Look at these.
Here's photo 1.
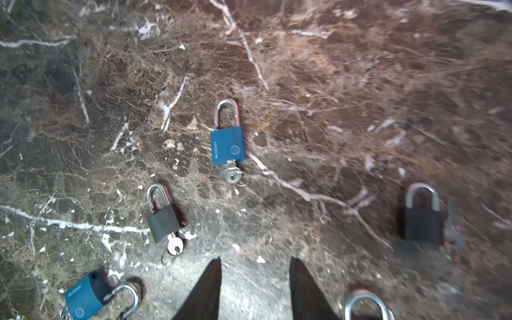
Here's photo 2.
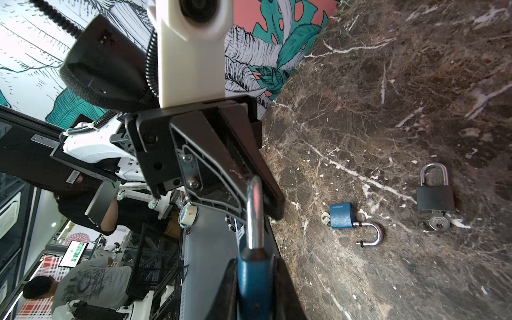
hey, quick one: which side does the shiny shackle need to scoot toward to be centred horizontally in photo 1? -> right
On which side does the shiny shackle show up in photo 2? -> right
